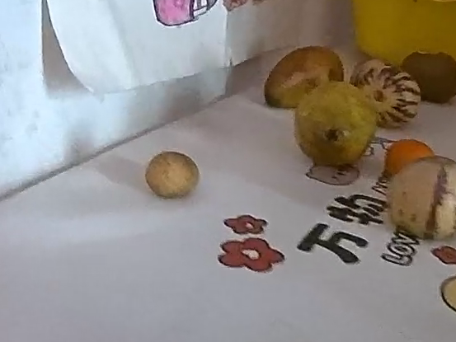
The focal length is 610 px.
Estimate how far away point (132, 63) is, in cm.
36.1
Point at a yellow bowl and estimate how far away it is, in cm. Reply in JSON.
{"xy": [397, 25], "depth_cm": 60.4}
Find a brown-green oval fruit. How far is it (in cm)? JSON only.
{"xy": [310, 67], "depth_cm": 48.6}
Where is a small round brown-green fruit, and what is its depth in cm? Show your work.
Location: (172, 175)
Edges: (145, 175), (199, 175)
Apparent size = 199 - 145 = 54 px
Physical size ≈ 2.9 cm
Depth = focal length × physical size / apparent size = 610 × 2.9 / 54 = 32.8 cm
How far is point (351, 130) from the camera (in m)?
0.37
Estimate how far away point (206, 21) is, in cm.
43.8
